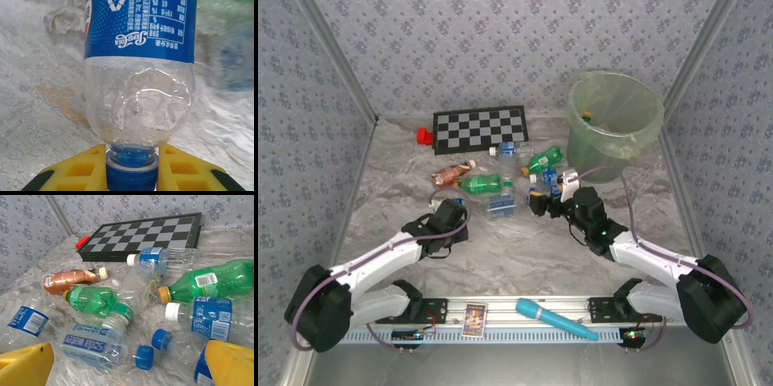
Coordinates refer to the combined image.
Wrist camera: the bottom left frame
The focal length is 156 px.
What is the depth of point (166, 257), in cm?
32.1
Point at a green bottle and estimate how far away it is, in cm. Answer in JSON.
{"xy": [93, 299], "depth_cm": 29.8}
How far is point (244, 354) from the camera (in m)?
0.071
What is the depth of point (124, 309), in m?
0.275
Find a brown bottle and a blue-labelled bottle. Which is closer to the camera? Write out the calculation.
Brown bottle: pixel (67, 279), depth ~ 39.0 cm
Blue-labelled bottle: pixel (210, 320), depth ~ 20.2 cm
Depths: 20.2 < 39.0
Answer: blue-labelled bottle
